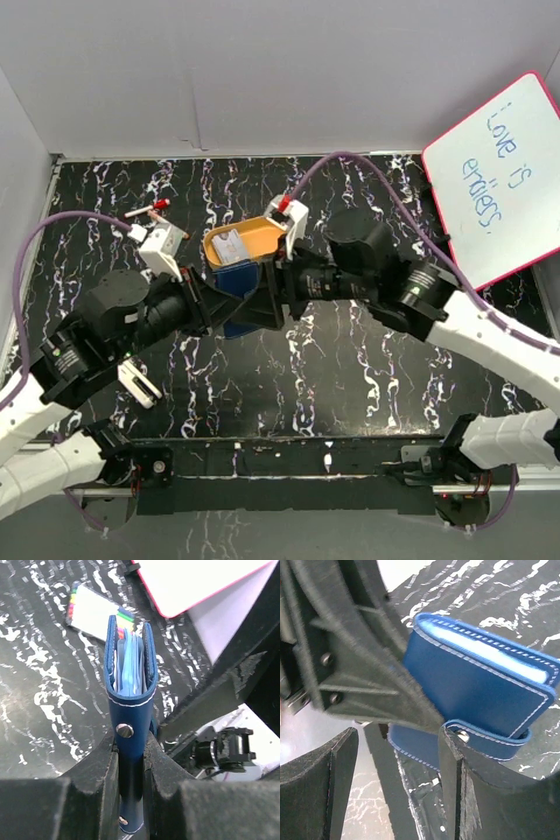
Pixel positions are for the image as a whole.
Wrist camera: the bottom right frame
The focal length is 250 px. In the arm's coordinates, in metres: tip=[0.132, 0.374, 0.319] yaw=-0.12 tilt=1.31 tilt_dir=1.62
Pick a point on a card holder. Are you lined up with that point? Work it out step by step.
Card holder: at (480, 685)
Spot straight below the gripper: (417, 740)
Offset right in the image ≈ 0.054 m
Offset up in the image ≈ 0.013 m
Image right, in the arm's axes = (cos(yaw), sin(yaw)) = (cos(-0.12), sin(-0.12)) = (0.993, -0.120)
Image up, in the arm's axes = (-sin(yaw), cos(yaw)) = (0.120, 0.993)
Move = offset right × image right + offset up × image up = 0.054 × (0.993, -0.120) + 0.013 × (0.120, 0.993) = (0.055, 0.006) m
New position = tip + move = (0.132, 0.374) + (0.055, 0.006) = (0.187, 0.380) m
Length of the move = √(0.055² + 0.006²) = 0.055 m
Lined up (within 0.02 m)? 0.055 ≥ 0.02, so no
